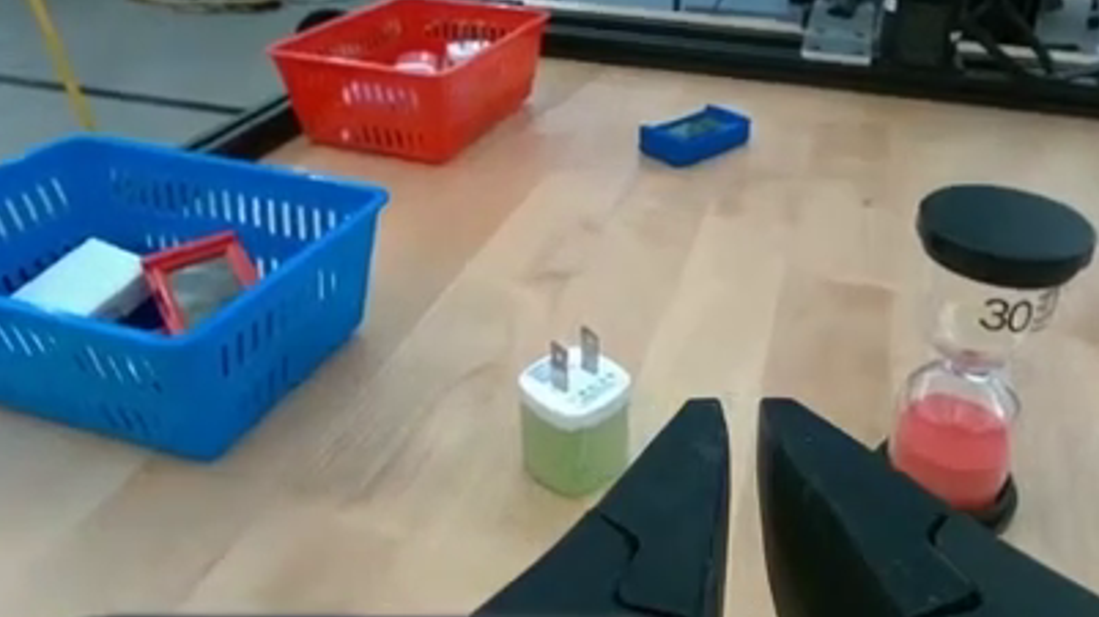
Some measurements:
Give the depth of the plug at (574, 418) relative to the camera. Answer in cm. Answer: 26.5 cm
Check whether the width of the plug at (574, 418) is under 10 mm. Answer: No
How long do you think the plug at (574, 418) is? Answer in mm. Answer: 50 mm
